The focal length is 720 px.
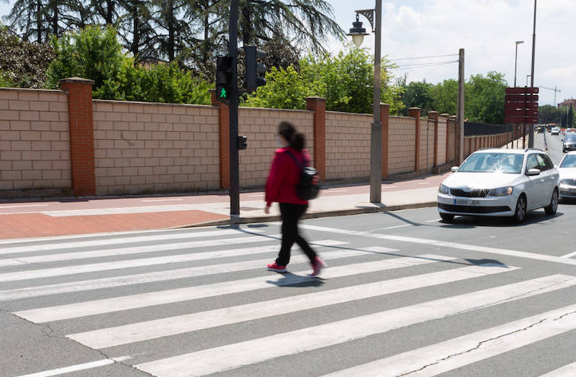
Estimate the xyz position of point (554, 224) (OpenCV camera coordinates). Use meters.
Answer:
(5.82, 0.76, 15.22)

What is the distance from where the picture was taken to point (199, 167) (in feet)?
70.5

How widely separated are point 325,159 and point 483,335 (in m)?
20.2

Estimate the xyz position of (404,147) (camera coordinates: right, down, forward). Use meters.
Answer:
(5.33, -1.89, 32.90)

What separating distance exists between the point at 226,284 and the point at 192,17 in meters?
30.0

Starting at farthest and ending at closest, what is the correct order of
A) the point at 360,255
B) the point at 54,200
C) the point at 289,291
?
the point at 54,200 > the point at 360,255 > the point at 289,291

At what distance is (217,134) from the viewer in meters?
21.9

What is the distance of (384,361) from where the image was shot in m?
5.59

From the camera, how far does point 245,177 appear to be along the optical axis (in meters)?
22.7

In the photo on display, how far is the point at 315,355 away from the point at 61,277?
4.28m

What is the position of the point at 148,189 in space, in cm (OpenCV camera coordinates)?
(-374, 6, 2033)

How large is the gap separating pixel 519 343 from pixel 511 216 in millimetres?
9294

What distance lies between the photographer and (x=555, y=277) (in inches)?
358

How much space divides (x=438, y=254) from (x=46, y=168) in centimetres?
1106

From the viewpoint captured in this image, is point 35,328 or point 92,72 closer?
point 35,328

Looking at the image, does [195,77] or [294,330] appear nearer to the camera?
[294,330]

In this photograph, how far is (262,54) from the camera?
16.1 meters

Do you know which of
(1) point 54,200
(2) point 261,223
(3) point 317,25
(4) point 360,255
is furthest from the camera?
(3) point 317,25

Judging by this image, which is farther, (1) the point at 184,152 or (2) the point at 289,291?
(1) the point at 184,152

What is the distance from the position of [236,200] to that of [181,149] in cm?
591

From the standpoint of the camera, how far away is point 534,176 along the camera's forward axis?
52.2 ft

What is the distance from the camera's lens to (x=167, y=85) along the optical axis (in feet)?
86.8

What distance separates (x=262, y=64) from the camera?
52.8ft
